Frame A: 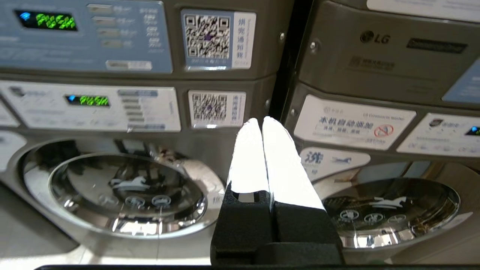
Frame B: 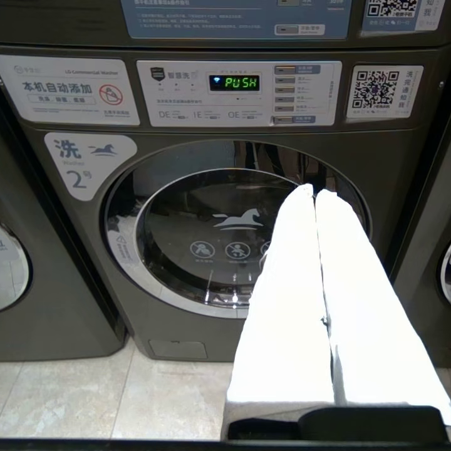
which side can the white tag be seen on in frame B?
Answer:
left
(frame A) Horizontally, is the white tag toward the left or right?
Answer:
right
